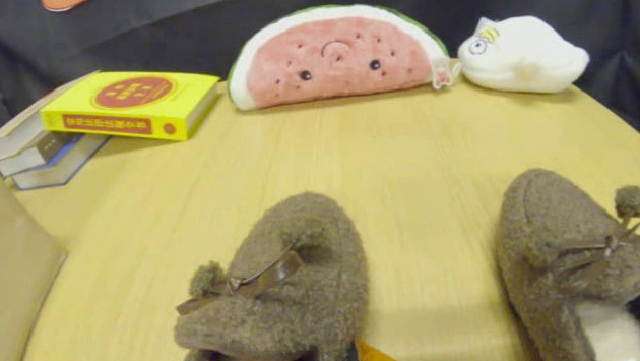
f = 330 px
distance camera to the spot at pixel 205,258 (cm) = 22.7
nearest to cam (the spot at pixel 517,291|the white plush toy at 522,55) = spot at pixel 517,291
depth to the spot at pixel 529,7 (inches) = 21.8
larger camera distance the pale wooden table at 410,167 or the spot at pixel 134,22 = spot at pixel 134,22
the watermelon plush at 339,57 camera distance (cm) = 38.9
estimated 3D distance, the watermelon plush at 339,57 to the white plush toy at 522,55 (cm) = 24.3
